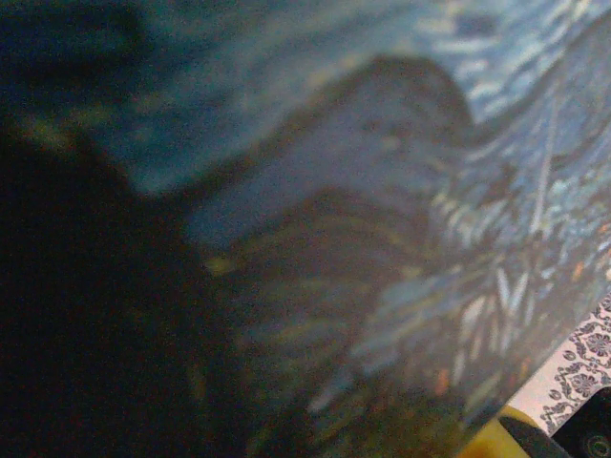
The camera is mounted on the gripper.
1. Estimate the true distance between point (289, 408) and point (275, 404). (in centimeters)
0.2 centimeters
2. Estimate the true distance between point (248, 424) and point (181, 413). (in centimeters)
0.6 centimeters
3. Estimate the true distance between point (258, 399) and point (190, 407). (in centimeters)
0.6 centimeters
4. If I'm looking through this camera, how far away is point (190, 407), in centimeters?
2.9 centimeters
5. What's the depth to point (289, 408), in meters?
0.034 meters
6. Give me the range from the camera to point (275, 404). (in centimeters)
3.3 centimeters
